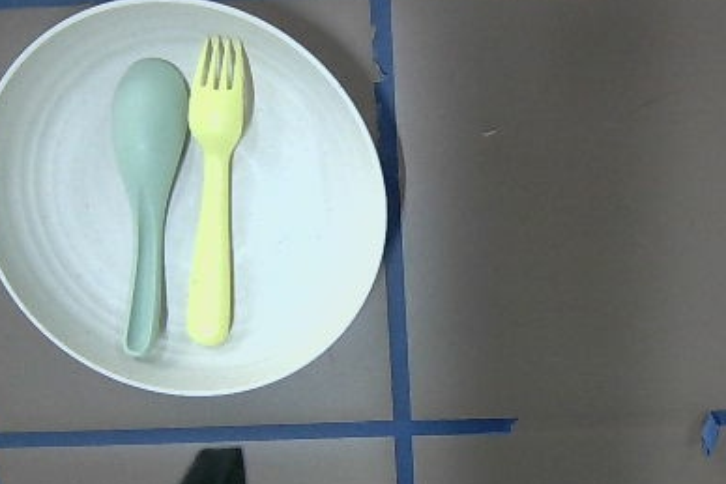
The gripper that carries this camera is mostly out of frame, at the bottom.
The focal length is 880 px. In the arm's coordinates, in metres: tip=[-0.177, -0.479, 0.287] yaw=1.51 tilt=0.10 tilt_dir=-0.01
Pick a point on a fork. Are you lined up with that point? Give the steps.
Fork: at (223, 73)
Going straight down, the gripper lands at: (476, 155)
Error right in the picture ~ -0.119 m
Error up in the picture ~ 0.044 m
Picture right, in the arm's axes = (cos(yaw), sin(yaw)) = (cos(1.51), sin(1.51)) = (0.061, 0.998)
Picture up, in the arm's axes = (-sin(yaw), cos(yaw)) = (-0.998, 0.061)
Move = error right * picture right + error up * picture up = -0.119 * (0.061, 0.998) + 0.044 * (-0.998, 0.061) = (-0.051, -0.116) m
Goal = tip + move = (-0.177, -0.479) + (-0.051, -0.116) = (-0.228, -0.595) m
Length of the move = sqrt((-0.051)**2 + (-0.116)**2) = 0.127 m
Lined up (within 0.02 m)? 0.127 >= 0.02, so no
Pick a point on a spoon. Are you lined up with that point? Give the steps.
Spoon: at (152, 88)
Going straight down, the gripper lands at: (476, 155)
Error right in the picture ~ -0.155 m
Error up in the picture ~ 0.037 m
Picture right, in the arm's axes = (cos(yaw), sin(yaw)) = (cos(1.51), sin(1.51)) = (0.061, 0.998)
Picture up, in the arm's axes = (-sin(yaw), cos(yaw)) = (-0.998, 0.061)
Move = error right * picture right + error up * picture up = -0.155 * (0.061, 0.998) + 0.037 * (-0.998, 0.061) = (-0.046, -0.152) m
Goal = tip + move = (-0.177, -0.479) + (-0.046, -0.152) = (-0.223, -0.631) m
Length of the move = sqrt((-0.046)**2 + (-0.152)**2) = 0.159 m
Lined up (within 0.02 m)? 0.159 >= 0.02, so no
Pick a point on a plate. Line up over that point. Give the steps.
Plate: at (309, 200)
Going straight down, the gripper lands at: (476, 155)
Error right in the picture ~ -0.084 m
Error up in the picture ~ -0.022 m
Picture right, in the arm's axes = (cos(yaw), sin(yaw)) = (cos(1.51), sin(1.51)) = (0.061, 0.998)
Picture up, in the arm's axes = (-sin(yaw), cos(yaw)) = (-0.998, 0.061)
Move = error right * picture right + error up * picture up = -0.084 * (0.061, 0.998) + (-0.022) * (-0.998, 0.061) = (0.017, -0.085) m
Goal = tip + move = (-0.177, -0.479) + (0.017, -0.085) = (-0.160, -0.564) m
Length of the move = sqrt(0.017**2 + (-0.085)**2) = 0.087 m
Lined up before the move (within 0.02 m)? 0.087 >= 0.02, so no
